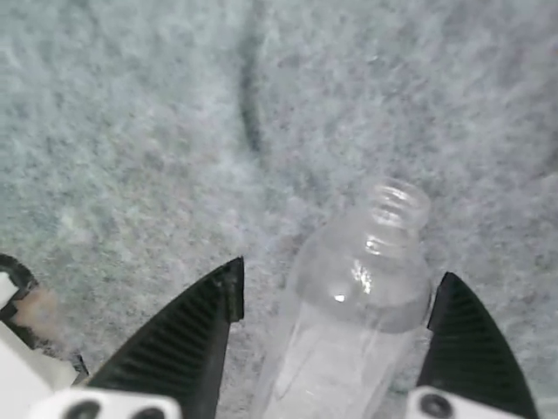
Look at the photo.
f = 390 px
I need to know if the point at (100, 398) is closer than 4.1 inches to the camera. Answer yes or no.
Yes
Depth estimate for the point at (200, 74), please. In inches, please.
4.6 inches
Where along the depth axis is the point at (271, 49), counting from the camera (inches)?
4.4 inches
